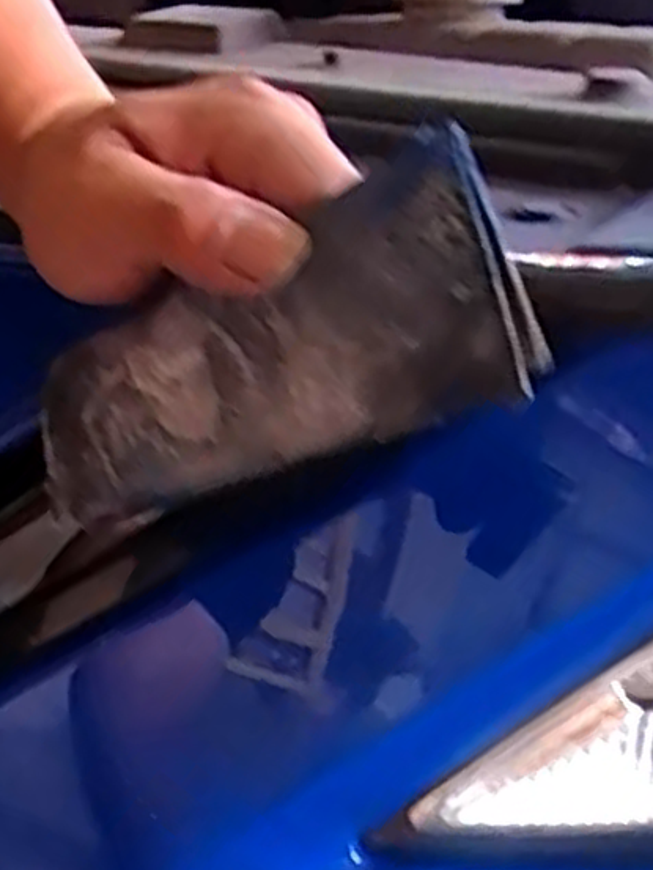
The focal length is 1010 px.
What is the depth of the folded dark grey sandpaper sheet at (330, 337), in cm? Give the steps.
Endpoints: (41, 431), (506, 252)
Physical span ≈ 12.6 cm
Apparent span = √((506 − 41)² + (431 − 252)²) = 498 px
Distance = focal length × physical span ÷ apparent span = 1010 × 12.6 ÷ 498 = 25.6 cm
